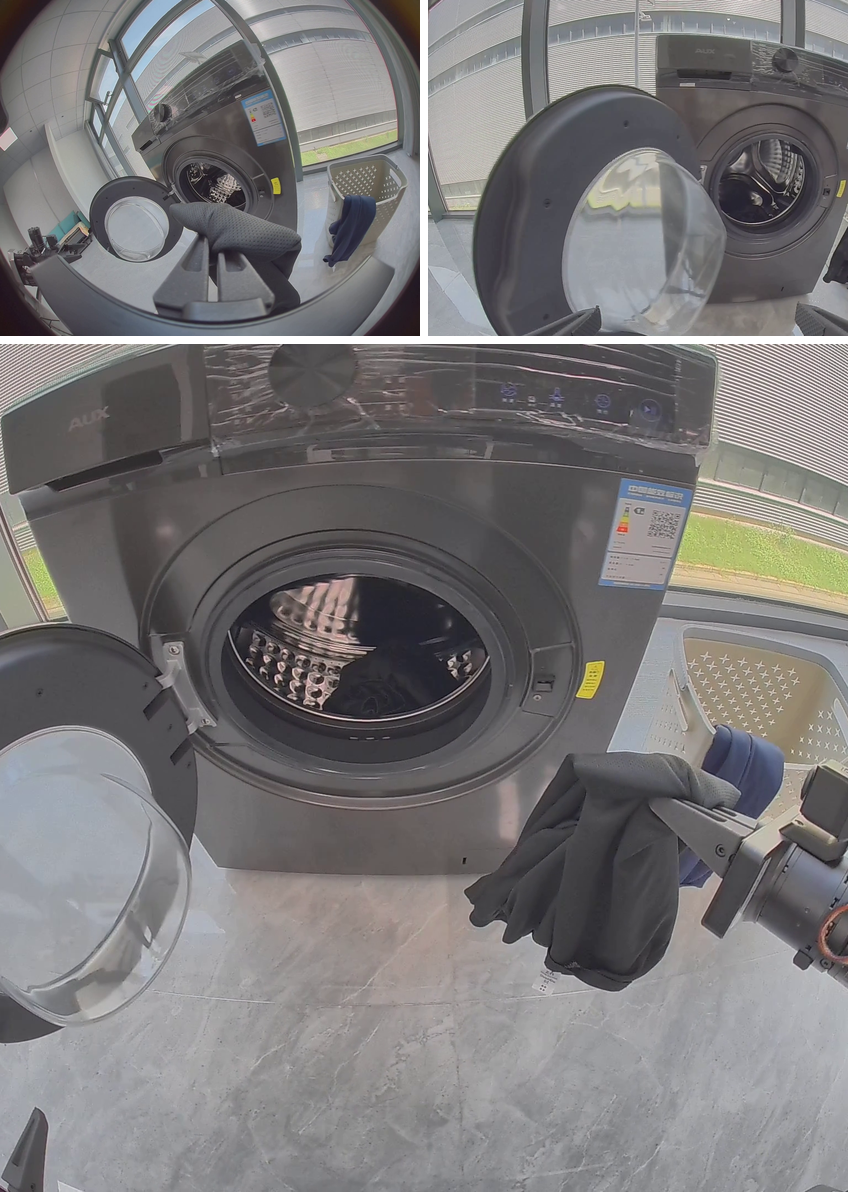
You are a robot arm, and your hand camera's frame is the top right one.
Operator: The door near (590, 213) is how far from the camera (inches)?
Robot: It's roughly 8.8 inches from the lens.
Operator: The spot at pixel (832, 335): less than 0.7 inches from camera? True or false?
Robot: False
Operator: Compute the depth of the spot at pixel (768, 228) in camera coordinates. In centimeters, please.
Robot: Roughly 52.8 centimeters from the viewpoint.
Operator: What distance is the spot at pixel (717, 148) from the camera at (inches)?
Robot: Close to 19.0 inches.
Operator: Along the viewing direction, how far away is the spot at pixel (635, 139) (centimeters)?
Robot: The camera is 27.6 centimeters from the spot at pixel (635, 139).
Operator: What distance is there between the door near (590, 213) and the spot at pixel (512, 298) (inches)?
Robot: Somewhere around 4.5 inches.
